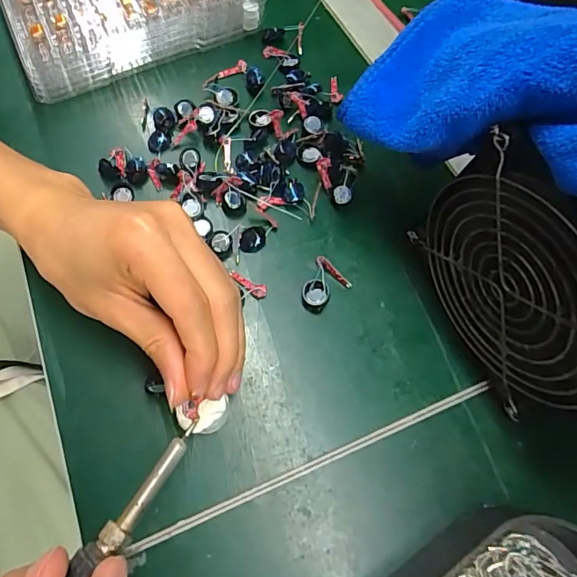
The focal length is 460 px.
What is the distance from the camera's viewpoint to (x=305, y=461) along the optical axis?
0.893ft

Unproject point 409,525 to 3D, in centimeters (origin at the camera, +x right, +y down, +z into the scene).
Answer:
(5.5, 11.3, 27.1)

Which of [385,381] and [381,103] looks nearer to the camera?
[381,103]

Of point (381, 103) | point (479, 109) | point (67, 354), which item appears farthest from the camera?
point (67, 354)

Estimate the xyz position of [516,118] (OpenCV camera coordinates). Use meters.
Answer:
(0.096, -0.076, 0.210)

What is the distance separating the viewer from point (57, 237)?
21.8 cm

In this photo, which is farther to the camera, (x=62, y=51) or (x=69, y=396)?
(x=62, y=51)

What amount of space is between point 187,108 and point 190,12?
8.5cm

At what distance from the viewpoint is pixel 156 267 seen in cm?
20.0

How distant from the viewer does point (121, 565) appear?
0.199 m

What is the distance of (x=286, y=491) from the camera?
26.7 cm

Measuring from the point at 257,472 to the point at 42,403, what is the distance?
0.284m

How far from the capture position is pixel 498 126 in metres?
0.215

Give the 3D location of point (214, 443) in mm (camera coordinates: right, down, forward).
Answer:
(-44, 81, 266)

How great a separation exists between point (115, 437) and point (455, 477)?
0.593 ft

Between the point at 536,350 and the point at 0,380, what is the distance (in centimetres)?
43.6

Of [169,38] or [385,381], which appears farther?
[169,38]

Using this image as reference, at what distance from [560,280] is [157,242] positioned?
17.4cm

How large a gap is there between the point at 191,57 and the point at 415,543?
0.345 meters

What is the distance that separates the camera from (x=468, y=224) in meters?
0.260

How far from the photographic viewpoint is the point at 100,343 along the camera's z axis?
272mm

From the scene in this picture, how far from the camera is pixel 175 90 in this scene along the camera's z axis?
0.341 m

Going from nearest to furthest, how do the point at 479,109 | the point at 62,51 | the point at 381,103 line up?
1. the point at 479,109
2. the point at 381,103
3. the point at 62,51
